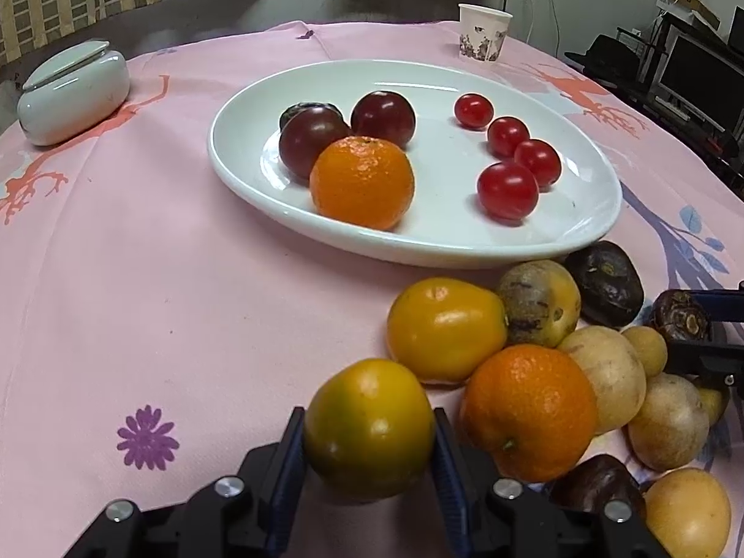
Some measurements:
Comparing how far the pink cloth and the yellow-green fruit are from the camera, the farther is the pink cloth.
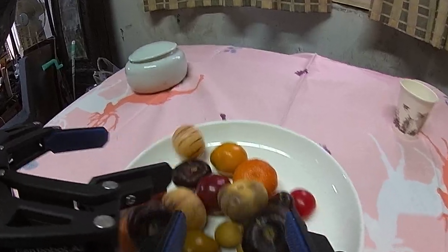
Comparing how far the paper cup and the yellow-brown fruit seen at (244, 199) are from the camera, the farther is the paper cup.
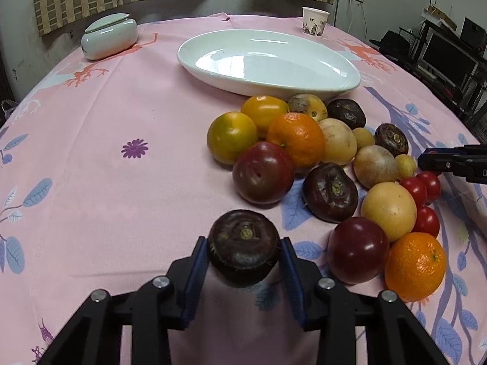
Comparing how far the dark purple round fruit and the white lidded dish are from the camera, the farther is the white lidded dish.
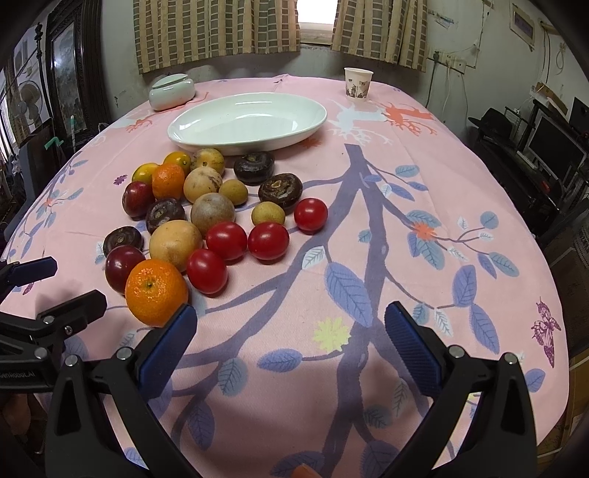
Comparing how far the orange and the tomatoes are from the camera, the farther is the tomatoes.
